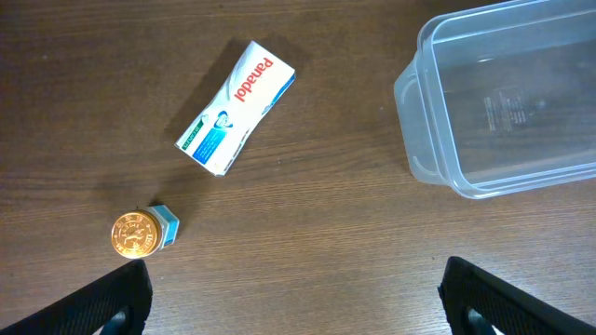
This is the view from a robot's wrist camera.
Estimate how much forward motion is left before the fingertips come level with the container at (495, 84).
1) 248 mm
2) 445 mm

1)

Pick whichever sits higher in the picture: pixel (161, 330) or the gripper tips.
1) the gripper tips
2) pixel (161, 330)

1)

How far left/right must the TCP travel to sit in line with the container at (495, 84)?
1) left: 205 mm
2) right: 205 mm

2)

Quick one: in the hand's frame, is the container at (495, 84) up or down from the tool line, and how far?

Up: 14 mm.

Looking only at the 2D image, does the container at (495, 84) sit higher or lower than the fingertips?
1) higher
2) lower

1)

